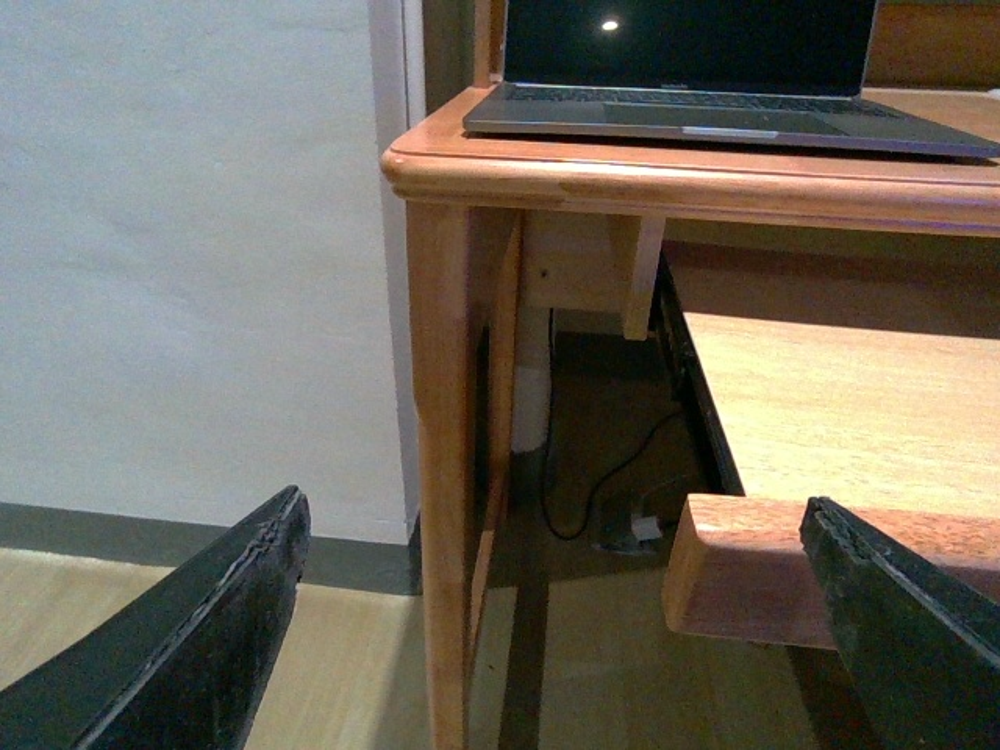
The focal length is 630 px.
- L/R offset from the gripper to the desk leg (centimeters; positive means right): -4.3
- lens-to-desk leg distance (centimeters): 38.0
